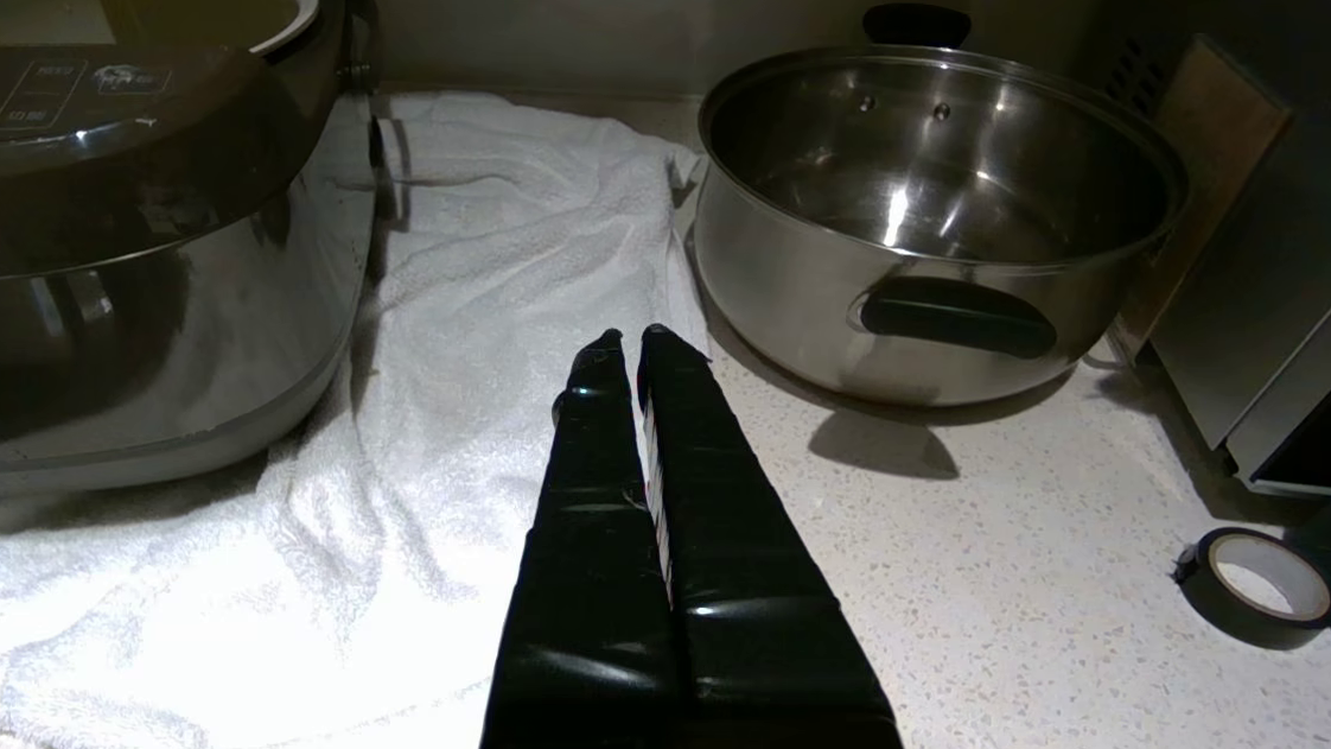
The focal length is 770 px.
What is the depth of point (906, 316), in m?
0.26
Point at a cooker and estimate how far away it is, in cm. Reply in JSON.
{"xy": [83, 232], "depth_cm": 23.4}
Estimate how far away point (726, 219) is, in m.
0.35
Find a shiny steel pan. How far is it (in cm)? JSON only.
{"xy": [936, 205], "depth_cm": 44.6}
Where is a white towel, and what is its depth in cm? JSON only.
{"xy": [485, 312], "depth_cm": 41.4}
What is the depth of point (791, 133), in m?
0.45
